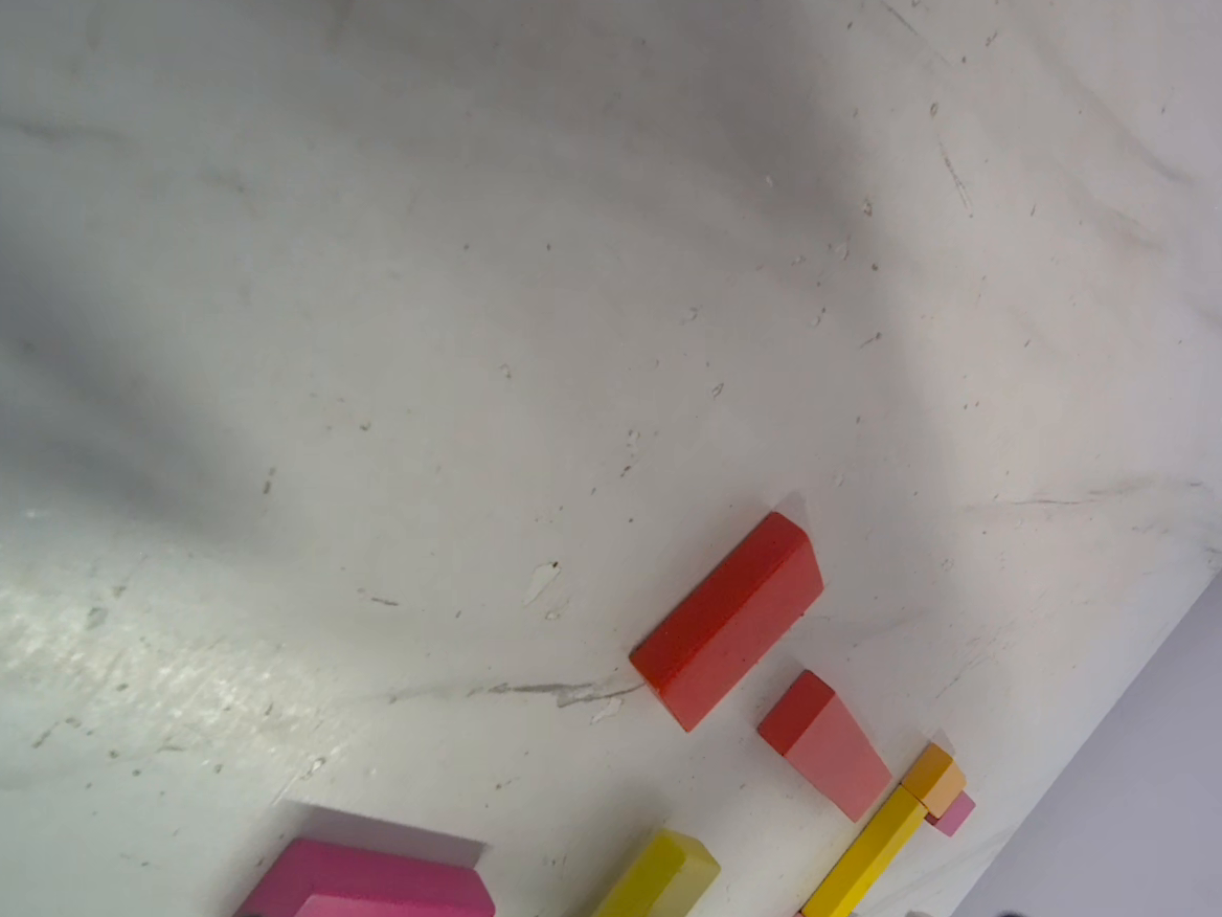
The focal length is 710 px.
Query: what length is the red block near <763, 587>
A. 6 centimetres
B. 3 centimetres
C. 12 centimetres
Result: A
Query: what is distance between the red block near <763, 587> and the yellow block near <888, 828>
A. 27 centimetres
B. 14 centimetres
C. 93 centimetres
D. 50 centimetres
Result: A
Query: Which has more distance from the camera: the yellow block near <888, 828> or the red block near <763, 587>?
A. the yellow block
B. the red block
Result: A
